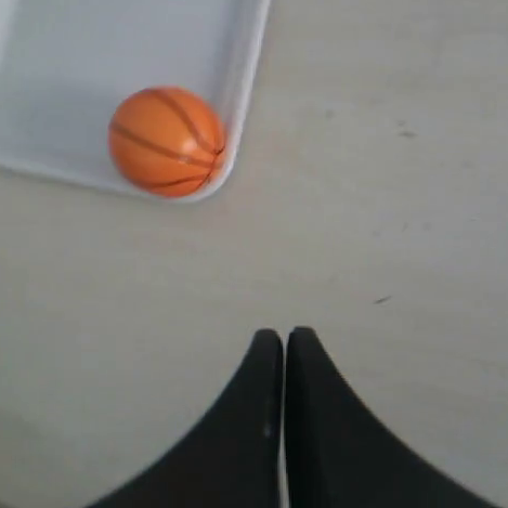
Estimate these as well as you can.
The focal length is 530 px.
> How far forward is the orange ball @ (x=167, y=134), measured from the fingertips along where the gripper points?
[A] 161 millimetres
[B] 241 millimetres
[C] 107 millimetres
[A] 161 millimetres
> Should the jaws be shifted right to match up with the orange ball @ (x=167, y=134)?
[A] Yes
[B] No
[B] No
